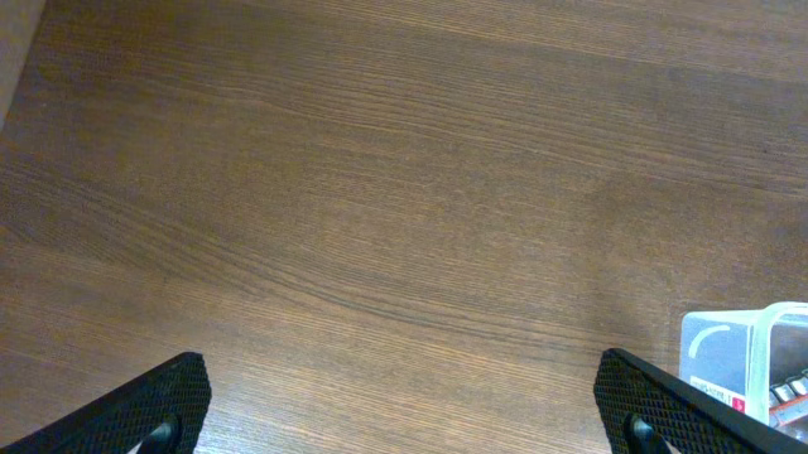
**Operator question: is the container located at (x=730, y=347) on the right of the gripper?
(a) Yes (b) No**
(a) Yes

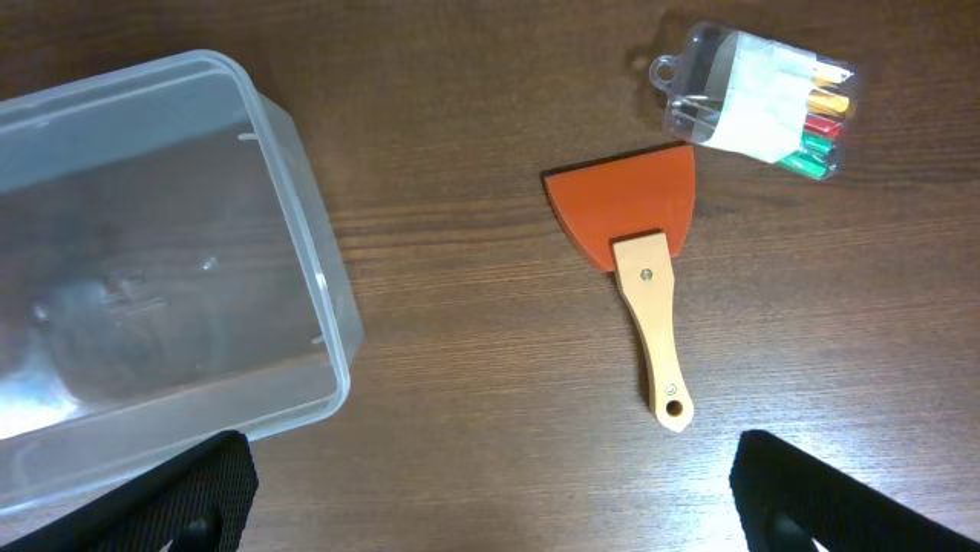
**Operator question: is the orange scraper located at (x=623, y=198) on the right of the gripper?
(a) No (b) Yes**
(b) Yes

